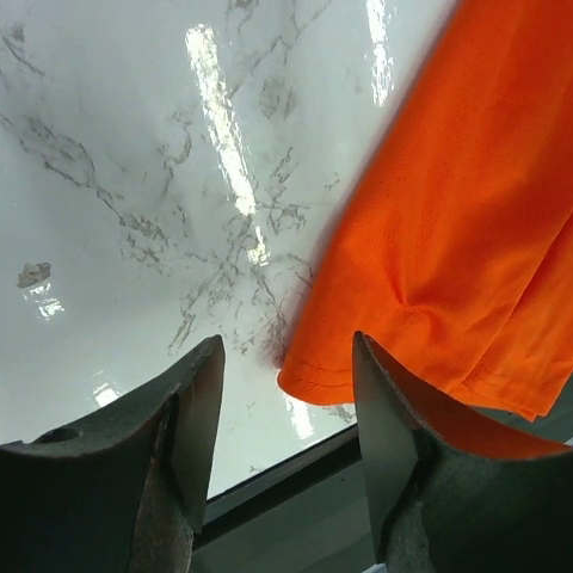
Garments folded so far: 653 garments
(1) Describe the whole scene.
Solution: A gripper with two dark fingers is held over a shiny, pale surface with a marbled pattern. A bright orange cloth item lies near the edge, and light reflects off the surface in streaks.
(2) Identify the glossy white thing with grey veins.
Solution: A marble-look surface
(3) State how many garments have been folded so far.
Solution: So far, 653 garments have been folded.
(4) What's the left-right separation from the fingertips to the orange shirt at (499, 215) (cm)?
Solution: 9.4 cm right
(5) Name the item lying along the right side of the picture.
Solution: A piece of orange fabric
